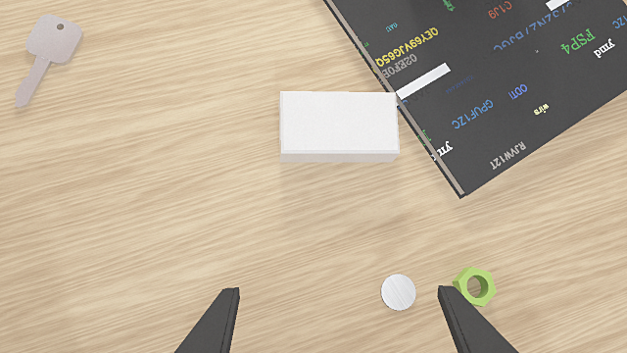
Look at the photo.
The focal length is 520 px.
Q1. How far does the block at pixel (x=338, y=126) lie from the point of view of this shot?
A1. Around 28.5 centimetres

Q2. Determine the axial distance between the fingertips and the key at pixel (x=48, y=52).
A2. Around 15.0 centimetres

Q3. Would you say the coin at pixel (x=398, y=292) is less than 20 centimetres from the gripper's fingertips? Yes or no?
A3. Yes

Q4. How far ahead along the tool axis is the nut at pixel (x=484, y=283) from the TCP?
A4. Around 8.8 centimetres

